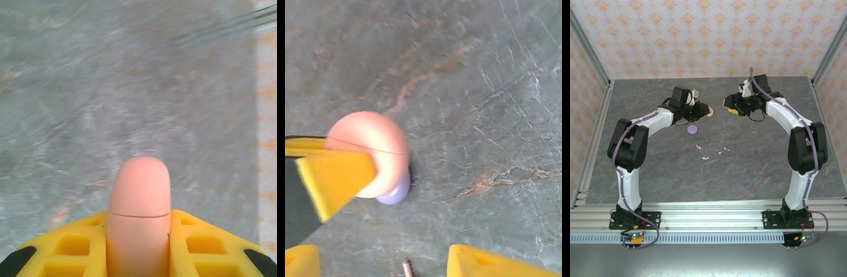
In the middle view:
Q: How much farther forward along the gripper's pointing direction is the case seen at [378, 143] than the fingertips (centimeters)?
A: 7.9 cm.
